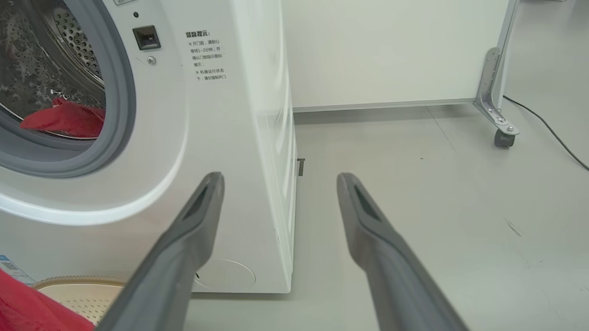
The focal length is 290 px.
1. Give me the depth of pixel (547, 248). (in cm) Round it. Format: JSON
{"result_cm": 60}
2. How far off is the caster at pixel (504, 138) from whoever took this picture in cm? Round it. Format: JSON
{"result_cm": 85}
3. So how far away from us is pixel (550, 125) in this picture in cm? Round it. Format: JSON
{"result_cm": 95}
